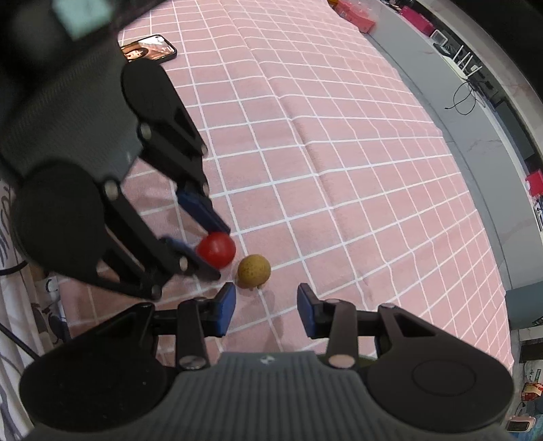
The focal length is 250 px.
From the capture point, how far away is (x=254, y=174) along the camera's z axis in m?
0.245

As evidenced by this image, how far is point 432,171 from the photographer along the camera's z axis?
340 millimetres

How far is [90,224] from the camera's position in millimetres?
87

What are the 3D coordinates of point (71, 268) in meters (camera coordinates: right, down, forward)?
(-0.076, 0.016, 0.076)

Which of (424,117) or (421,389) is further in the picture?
(424,117)

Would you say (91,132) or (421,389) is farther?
(91,132)

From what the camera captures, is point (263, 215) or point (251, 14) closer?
point (263, 215)

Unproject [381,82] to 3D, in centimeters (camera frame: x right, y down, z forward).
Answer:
(21.1, -26.9, 38.7)

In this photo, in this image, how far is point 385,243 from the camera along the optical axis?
0.863ft

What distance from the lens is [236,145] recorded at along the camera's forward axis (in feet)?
0.821

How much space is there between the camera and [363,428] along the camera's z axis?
0.032 meters

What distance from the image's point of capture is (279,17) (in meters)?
0.388

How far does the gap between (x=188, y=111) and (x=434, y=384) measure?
0.960 feet

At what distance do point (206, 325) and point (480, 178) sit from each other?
5.435ft

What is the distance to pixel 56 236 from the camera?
7.2 centimetres

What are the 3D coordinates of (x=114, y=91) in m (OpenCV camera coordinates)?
(-0.076, -0.067, 0.097)

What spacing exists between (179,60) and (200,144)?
21.1cm

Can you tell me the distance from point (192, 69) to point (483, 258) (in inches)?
21.18

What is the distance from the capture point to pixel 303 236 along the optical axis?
0.237 metres

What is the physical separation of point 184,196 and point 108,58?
3.92 inches

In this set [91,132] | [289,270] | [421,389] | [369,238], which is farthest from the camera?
[369,238]

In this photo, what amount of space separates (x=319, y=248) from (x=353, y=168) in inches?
4.48

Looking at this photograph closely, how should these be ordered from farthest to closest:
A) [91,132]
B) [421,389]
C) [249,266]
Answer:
[249,266]
[91,132]
[421,389]
